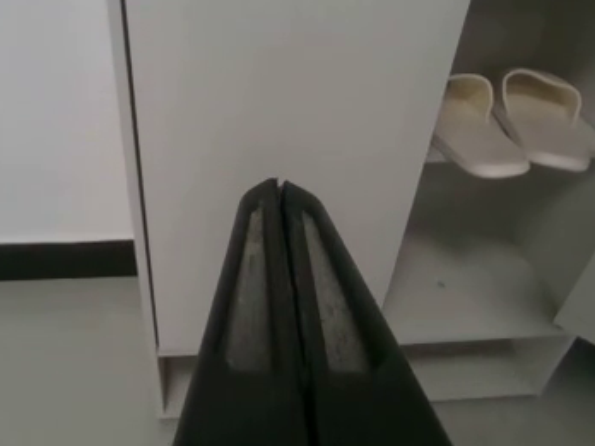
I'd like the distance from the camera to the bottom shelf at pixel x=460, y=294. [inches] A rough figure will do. 30 in.
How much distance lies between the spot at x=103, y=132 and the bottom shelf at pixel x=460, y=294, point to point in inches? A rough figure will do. 21 in.
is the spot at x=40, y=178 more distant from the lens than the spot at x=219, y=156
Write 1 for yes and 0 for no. 1
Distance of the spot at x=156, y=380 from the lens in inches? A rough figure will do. 25 in.
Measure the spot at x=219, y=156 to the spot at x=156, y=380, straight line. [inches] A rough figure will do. 12 in.
